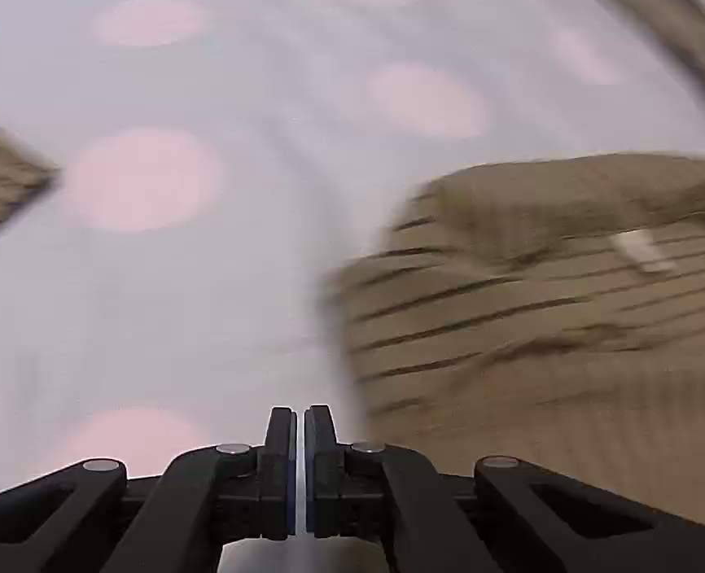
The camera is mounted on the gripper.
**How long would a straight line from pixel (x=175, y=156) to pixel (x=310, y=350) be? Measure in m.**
About 0.123 m

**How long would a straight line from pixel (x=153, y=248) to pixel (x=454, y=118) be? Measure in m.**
About 0.192 m

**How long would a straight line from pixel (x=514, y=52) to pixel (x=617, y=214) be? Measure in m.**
About 0.174 m

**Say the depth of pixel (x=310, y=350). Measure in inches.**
About 9.2 in

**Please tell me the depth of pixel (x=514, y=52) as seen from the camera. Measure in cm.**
About 41.2 cm

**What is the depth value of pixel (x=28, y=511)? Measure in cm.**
About 7.7 cm

